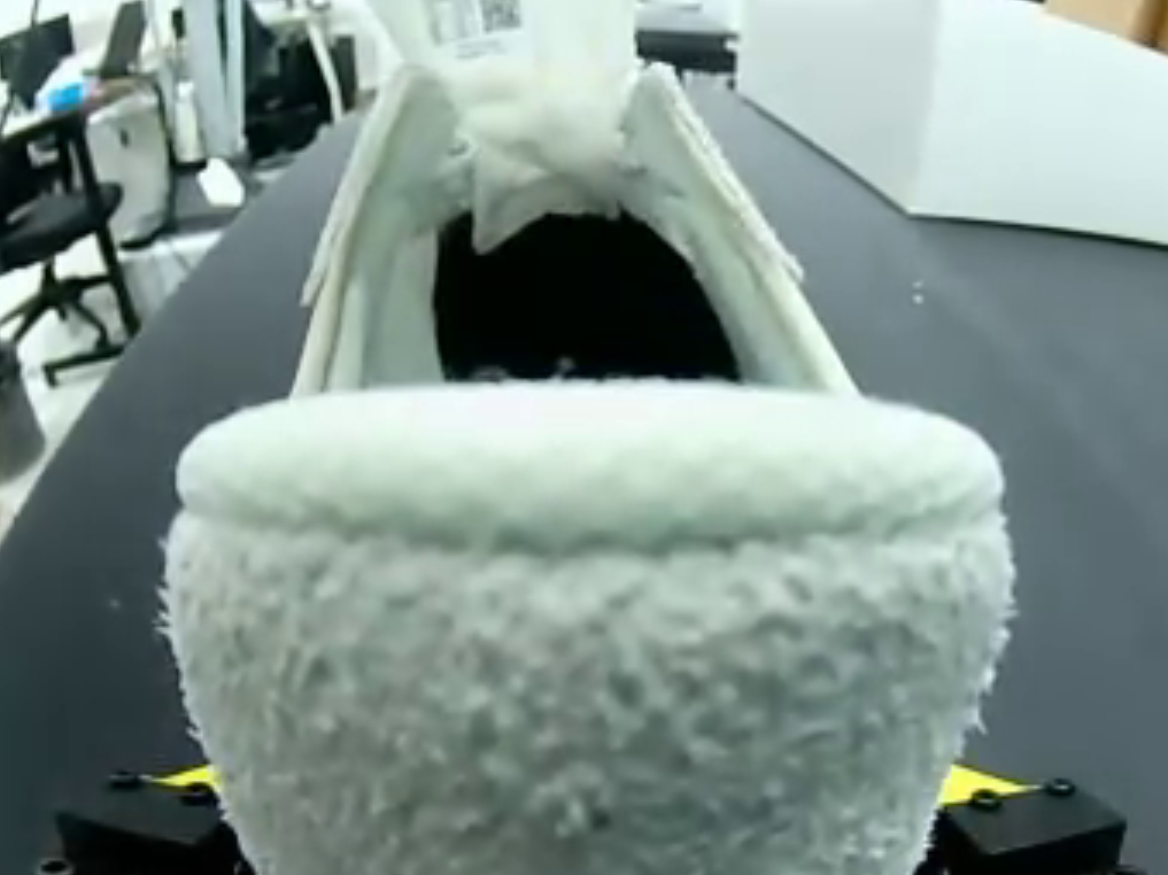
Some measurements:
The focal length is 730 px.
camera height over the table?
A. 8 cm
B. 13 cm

B

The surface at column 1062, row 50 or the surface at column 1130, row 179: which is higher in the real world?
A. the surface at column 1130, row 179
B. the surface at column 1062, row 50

B

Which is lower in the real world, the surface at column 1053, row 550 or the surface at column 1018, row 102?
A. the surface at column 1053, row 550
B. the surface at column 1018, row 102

A

